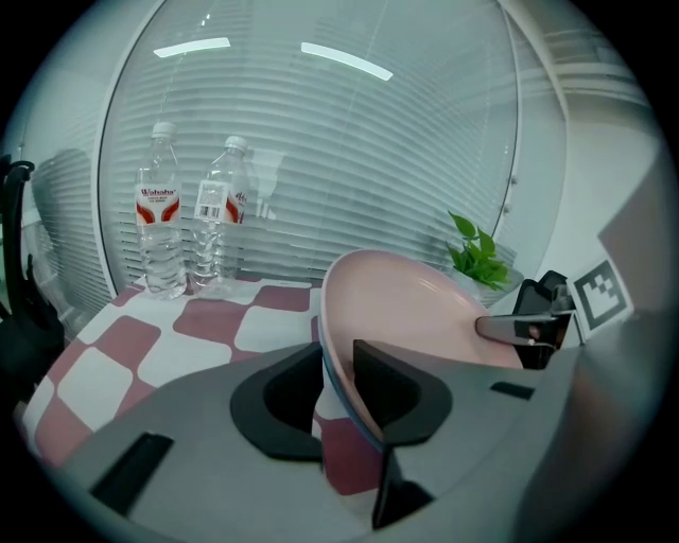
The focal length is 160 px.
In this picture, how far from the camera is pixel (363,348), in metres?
Approximately 0.089 m
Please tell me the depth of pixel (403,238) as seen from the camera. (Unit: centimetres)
Approximately 35.9 cm
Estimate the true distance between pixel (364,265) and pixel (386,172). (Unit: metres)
Approximately 0.235 m
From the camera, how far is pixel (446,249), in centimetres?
Approximately 40.9 cm
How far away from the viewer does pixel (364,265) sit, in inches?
Approximately 6.5 in
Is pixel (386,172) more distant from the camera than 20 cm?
Yes
